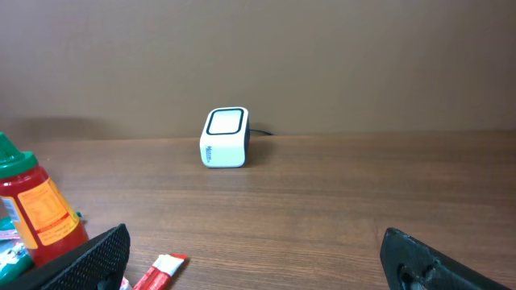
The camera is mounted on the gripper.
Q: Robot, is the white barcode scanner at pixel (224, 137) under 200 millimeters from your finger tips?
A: No.
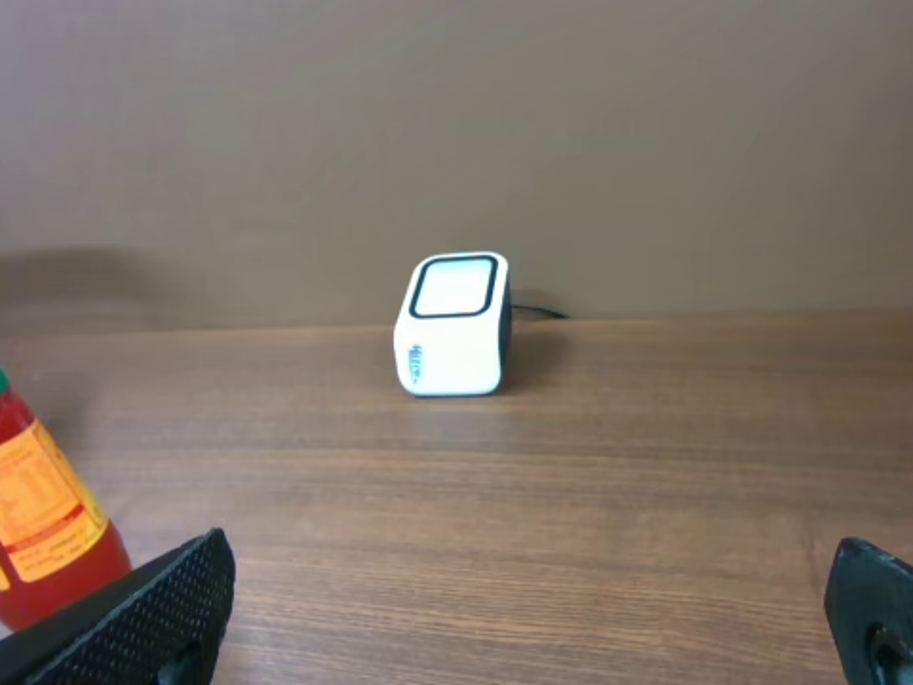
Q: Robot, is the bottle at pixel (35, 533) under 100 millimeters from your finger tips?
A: No.
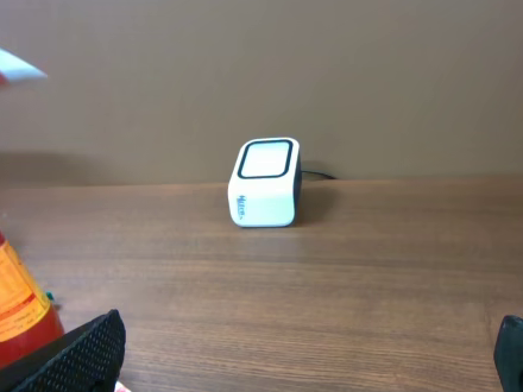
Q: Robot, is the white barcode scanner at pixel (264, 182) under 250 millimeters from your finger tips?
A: No.
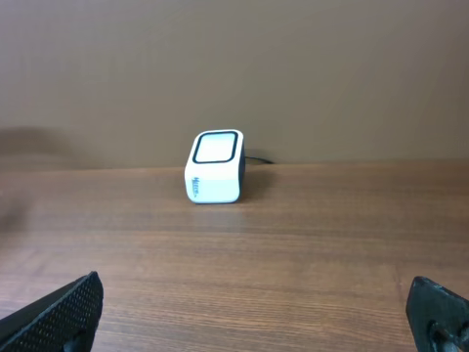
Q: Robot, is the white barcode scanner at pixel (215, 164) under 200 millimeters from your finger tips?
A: No.
